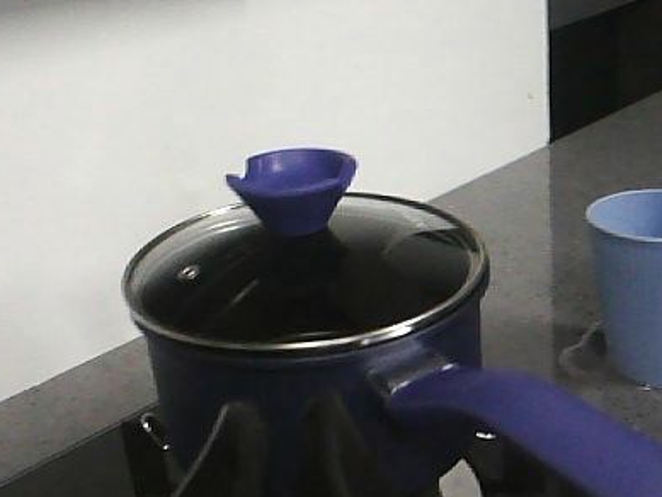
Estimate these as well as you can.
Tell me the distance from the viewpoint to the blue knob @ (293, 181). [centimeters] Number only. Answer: 39.3
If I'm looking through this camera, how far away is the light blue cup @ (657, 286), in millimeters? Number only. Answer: 501
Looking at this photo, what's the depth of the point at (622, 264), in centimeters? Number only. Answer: 51.1
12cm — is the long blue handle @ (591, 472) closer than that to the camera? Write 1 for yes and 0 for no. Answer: 0
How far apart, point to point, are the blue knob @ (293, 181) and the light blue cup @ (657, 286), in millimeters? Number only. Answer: 240
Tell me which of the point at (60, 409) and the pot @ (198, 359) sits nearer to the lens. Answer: pot @ (198, 359)
